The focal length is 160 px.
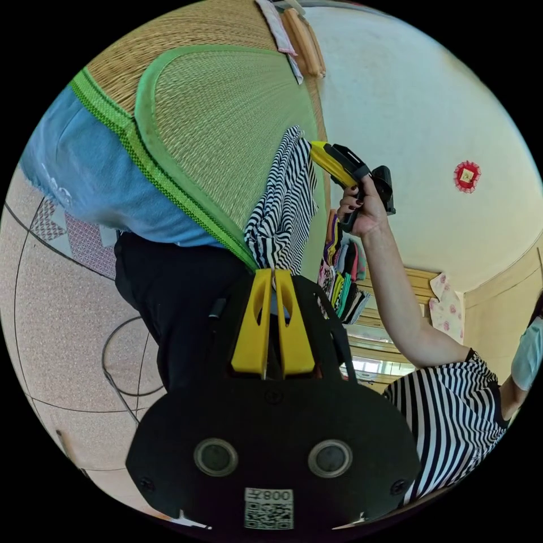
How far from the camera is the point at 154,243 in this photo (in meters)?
0.223

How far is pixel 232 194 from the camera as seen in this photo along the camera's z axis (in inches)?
8.47

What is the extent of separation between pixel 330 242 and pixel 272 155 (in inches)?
57.30

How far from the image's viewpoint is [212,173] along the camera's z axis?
6.75 inches

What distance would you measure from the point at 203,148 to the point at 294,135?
38.5 cm

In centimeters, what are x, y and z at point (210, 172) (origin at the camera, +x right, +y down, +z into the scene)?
(-8.1, -13.2, 16.8)

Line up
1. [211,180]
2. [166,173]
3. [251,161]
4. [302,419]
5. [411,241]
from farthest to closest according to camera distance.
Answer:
[411,241]
[251,161]
[211,180]
[166,173]
[302,419]

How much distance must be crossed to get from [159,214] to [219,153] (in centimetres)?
11.6

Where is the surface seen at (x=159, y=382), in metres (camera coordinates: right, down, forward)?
(-0.749, 0.692, 0.747)

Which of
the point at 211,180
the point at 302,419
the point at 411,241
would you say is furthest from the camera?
the point at 411,241

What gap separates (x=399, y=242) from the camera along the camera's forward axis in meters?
1.801

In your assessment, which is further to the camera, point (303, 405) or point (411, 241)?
point (411, 241)

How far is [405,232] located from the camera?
1.586m

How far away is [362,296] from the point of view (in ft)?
6.428

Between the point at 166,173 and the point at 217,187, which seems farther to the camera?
the point at 217,187

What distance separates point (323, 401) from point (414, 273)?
3170 mm

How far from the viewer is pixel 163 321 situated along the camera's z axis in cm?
19.1

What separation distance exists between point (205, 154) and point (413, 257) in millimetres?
2897

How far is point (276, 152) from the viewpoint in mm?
338

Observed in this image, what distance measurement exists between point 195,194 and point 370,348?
274.1 cm

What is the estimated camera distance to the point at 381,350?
196.9 centimetres

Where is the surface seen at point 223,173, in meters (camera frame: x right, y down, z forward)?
(-0.070, -0.143, 0.189)

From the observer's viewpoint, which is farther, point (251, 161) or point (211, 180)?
point (251, 161)
